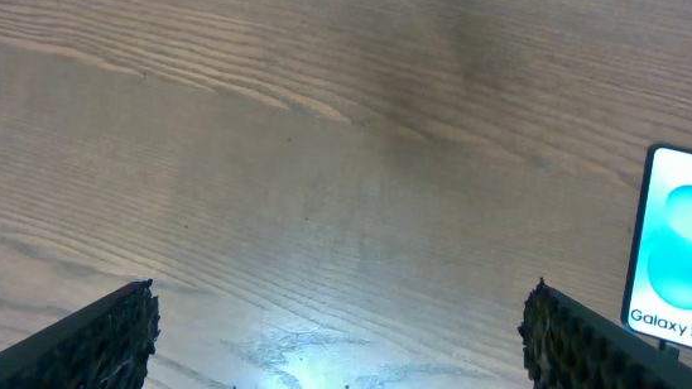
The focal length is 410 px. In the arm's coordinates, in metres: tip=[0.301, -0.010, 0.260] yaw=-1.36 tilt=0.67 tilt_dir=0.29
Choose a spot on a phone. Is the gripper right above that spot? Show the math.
Phone: pixel (683, 262)
Where the gripper would land: (358, 266)
Gap right in the picture ≈ 0.265 m
Gap up in the picture ≈ 0.007 m
Picture right, in the arm's axes = (cos(yaw), sin(yaw)) = (cos(-1.36), sin(-1.36)) = (0.209, -0.978)
Picture up, in the arm's axes = (-sin(yaw), cos(yaw)) = (0.978, 0.209)
Move = gap right × picture right + gap up × picture up = 0.265 × (0.209, -0.978) + 0.007 × (0.978, 0.209) = (0.062, -0.258) m
Target = tip + move = (0.301, -0.010) + (0.062, -0.258) = (0.363, -0.268) m
Distance to move = √(0.062² + (-0.258)²) = 0.265 m
Lined up (within 0.02 m)? 0.265 ≥ 0.02, so no
